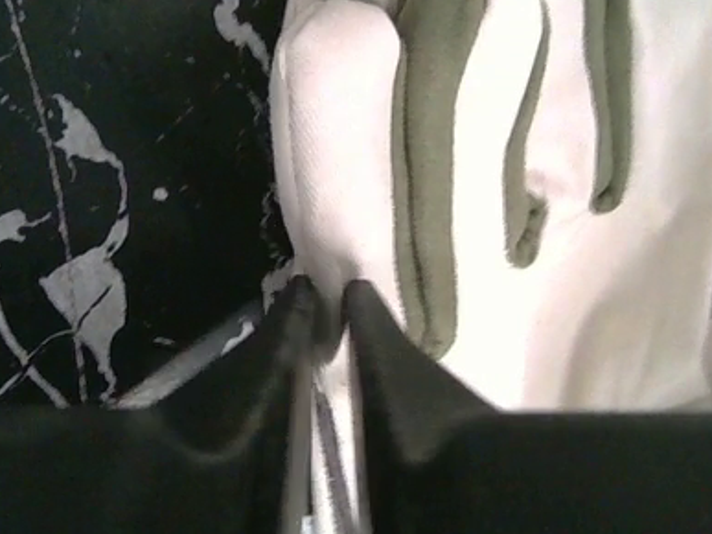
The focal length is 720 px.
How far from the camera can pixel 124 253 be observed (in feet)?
0.44

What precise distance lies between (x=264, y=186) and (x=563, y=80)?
77 millimetres

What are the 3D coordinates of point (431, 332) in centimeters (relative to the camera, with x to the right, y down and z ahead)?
(1.6, 1.4, 16.1)

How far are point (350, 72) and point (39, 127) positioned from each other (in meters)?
0.06

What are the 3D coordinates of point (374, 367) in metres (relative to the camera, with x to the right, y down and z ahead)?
(0.002, 0.013, 0.097)

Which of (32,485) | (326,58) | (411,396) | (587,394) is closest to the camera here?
(32,485)

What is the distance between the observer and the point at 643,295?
0.20m

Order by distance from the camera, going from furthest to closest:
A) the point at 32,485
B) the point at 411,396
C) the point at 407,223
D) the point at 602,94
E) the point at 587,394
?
the point at 587,394 > the point at 602,94 > the point at 407,223 > the point at 411,396 > the point at 32,485

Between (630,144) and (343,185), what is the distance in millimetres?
91

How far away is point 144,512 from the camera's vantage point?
0.117ft

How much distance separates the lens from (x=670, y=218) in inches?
7.84

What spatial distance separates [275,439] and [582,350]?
0.490ft

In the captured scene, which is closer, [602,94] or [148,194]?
[148,194]

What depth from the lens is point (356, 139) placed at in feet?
0.44

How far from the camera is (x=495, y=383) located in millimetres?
186

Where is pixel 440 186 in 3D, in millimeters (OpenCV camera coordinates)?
(17, -16, 147)

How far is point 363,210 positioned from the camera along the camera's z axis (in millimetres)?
141

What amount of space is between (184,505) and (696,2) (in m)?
0.19

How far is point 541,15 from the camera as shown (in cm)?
14.8

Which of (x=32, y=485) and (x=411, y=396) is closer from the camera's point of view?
(x=32, y=485)

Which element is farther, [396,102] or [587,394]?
[587,394]

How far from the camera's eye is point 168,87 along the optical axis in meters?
0.13

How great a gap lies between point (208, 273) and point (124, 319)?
0.02 metres
